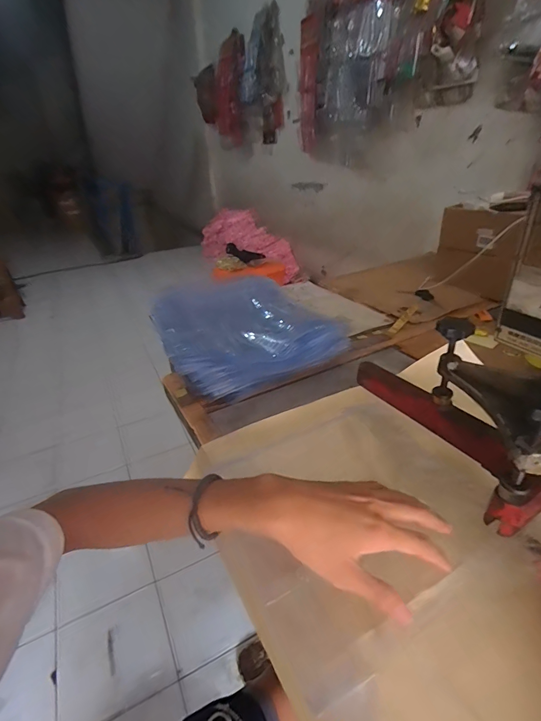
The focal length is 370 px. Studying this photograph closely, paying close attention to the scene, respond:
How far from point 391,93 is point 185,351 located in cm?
226.9

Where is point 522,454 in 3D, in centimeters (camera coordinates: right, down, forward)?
(19.3, 7.2, 28.3)

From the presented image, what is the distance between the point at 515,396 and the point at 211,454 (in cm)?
36.3

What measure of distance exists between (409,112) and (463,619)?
245.9 cm

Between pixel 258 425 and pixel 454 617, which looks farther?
pixel 258 425

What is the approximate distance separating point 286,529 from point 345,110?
2.68 metres

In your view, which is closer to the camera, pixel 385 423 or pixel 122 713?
pixel 385 423

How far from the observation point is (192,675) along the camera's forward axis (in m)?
1.02

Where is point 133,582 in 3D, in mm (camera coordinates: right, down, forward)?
(-454, 736, 1226)

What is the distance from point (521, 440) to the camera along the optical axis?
288 millimetres

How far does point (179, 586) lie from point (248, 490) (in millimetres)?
1123

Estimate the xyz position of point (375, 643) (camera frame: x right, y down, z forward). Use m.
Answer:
(0.085, 0.229, 0.300)

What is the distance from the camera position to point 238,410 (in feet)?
1.90

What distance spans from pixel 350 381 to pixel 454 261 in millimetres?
599

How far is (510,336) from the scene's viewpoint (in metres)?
0.59

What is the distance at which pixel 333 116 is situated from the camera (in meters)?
2.36

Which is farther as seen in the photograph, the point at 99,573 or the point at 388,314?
the point at 99,573

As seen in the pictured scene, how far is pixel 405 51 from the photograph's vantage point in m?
1.92

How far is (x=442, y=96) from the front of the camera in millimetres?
1877

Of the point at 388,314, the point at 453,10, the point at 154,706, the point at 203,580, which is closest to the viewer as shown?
the point at 388,314

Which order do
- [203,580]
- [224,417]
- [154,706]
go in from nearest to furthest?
1. [224,417]
2. [154,706]
3. [203,580]

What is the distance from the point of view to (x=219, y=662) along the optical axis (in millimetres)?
1035

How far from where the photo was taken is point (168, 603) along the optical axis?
118.0 centimetres
